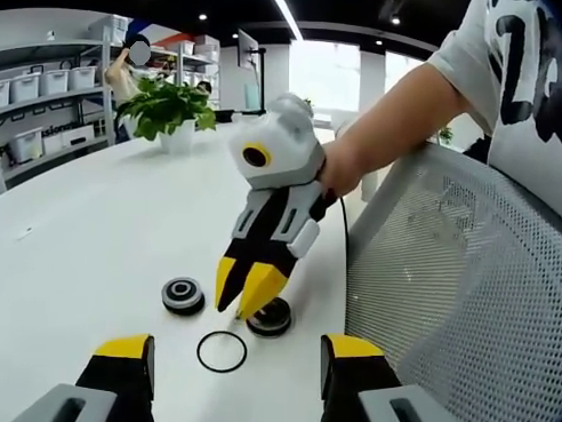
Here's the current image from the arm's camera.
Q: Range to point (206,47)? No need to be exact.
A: That's 363 cm.
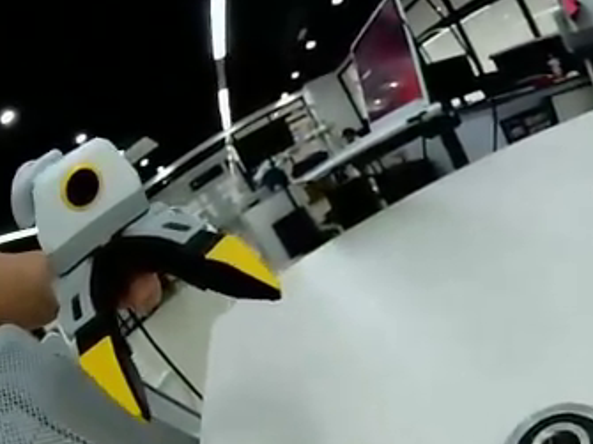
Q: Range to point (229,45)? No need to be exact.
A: That's 357 cm.
